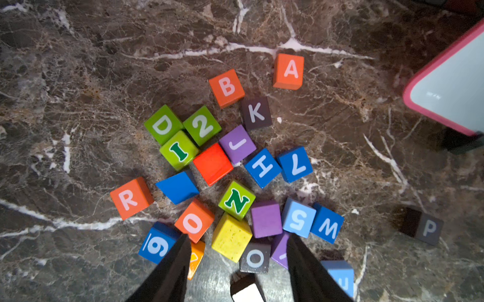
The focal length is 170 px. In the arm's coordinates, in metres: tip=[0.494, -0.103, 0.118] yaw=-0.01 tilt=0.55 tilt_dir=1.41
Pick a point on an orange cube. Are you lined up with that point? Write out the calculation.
Orange cube: at (195, 258)
Going straight down, the gripper lands at: (230, 205)
Error right in the image ≈ -0.035 m
Error up in the image ≈ -0.047 m
Image right, in the arm's axes = (cos(yaw), sin(yaw)) = (cos(-0.01), sin(-0.01)) = (1.000, -0.010)
Image up, in the arm's axes = (-sin(yaw), cos(yaw)) = (0.010, 1.000)
Move = error right × image right + error up × image up = -0.035 × (1.000, -0.010) + (-0.047) × (0.010, 1.000) = (-0.035, -0.047) m
New position = tip + move = (0.494, -0.103) + (-0.035, -0.047) = (0.459, -0.150) m
Length of the move = √((-0.035)² + (-0.047)²) = 0.059 m
Lined up (within 0.02 m)? 0.059 ≥ 0.02, so no
